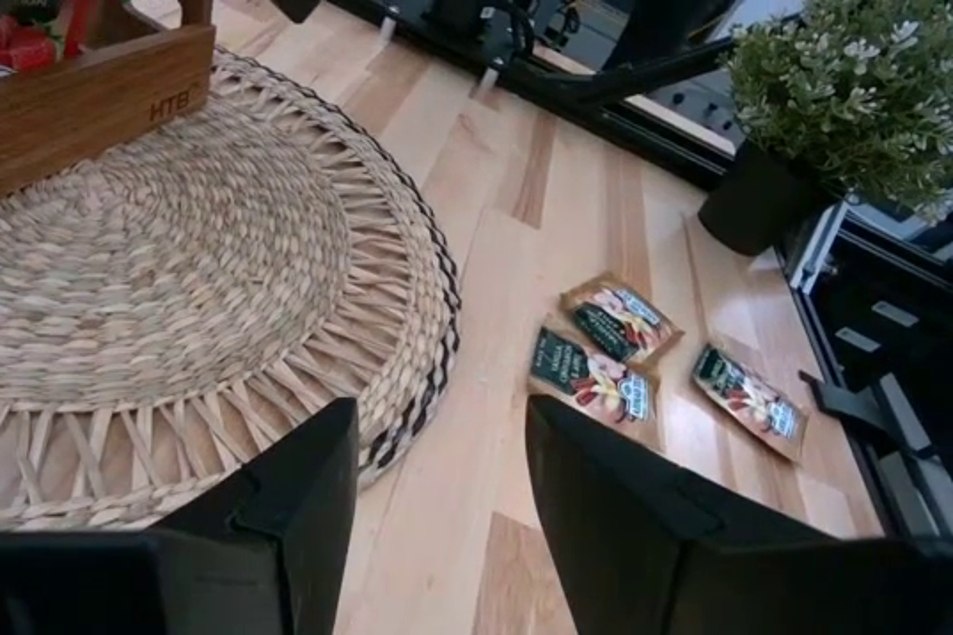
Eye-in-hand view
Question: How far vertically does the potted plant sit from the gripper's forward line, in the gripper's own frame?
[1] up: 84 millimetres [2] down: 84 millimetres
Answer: 1

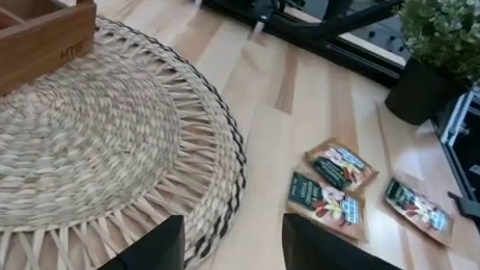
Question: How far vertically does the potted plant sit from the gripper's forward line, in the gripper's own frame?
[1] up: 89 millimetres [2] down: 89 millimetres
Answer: 1

